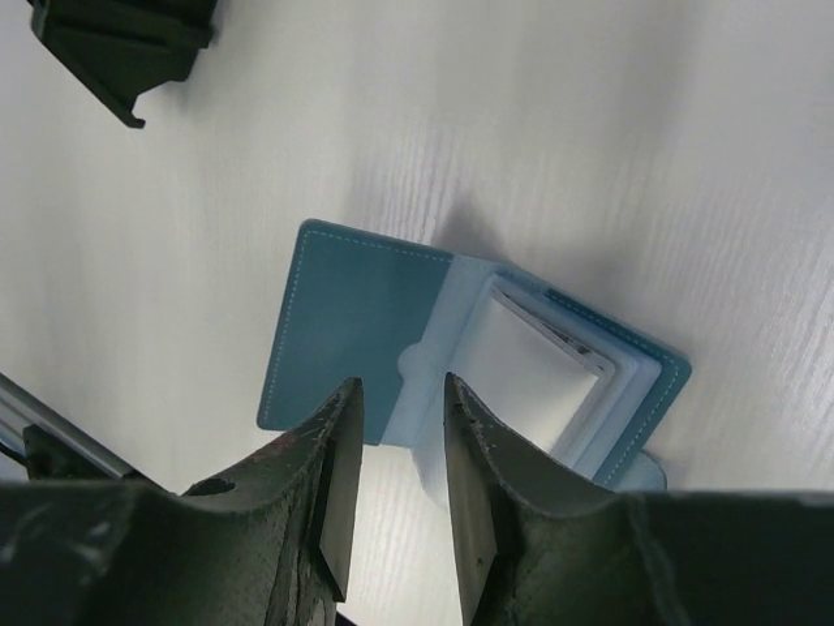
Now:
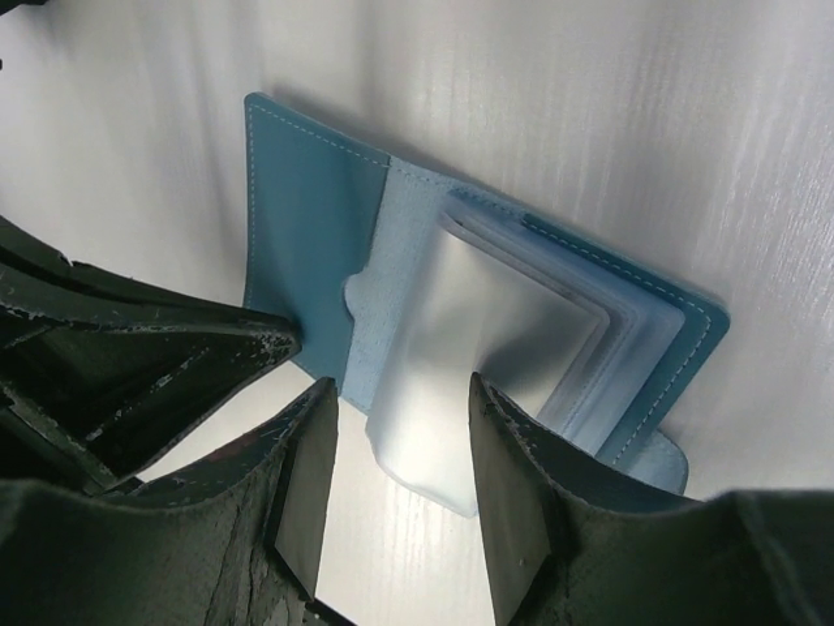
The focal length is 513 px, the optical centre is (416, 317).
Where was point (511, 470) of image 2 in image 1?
on the gripper
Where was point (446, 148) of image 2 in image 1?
[490, 235]
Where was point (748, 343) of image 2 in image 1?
[707, 387]
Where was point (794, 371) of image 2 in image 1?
[738, 408]
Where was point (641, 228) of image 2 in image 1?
[633, 302]
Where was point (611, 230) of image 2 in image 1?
[611, 302]
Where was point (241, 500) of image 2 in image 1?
on the gripper
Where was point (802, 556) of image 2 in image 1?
on the gripper
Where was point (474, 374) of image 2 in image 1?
on the gripper
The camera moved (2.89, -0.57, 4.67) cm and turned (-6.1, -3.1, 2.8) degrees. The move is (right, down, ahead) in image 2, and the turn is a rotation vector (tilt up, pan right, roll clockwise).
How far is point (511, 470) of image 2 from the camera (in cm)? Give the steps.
Same point in image 1: it moves with the camera, so can't triangulate
Depth: about 8.8 cm
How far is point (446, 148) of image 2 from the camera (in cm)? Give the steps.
Same point in image 1: (490, 235)
Lens distortion: small
With the camera's turn undone = (490, 235) rotated by (6.1, 3.1, -2.8) degrees = (515, 172)
Disparity in x = 515 - 446 = 69 px
Pixels from centre = 515 - 416 = 99 px
Depth = (focal length * move right - pixels from centre * move ahead) / disparity = (513 * 2.89 - 99 * 4.67) / 69 = (1482.57 - 462.33) / 69 = 1020.24 / 69 = 14.8 cm
